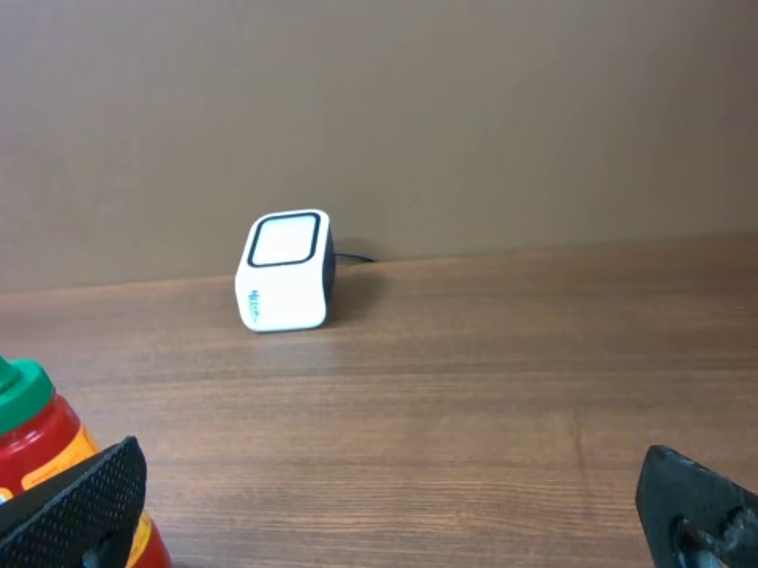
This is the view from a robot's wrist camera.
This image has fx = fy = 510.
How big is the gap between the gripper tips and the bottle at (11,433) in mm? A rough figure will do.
175 millimetres

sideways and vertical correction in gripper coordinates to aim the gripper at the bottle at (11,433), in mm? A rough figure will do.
left 144 millimetres, then down 61 millimetres

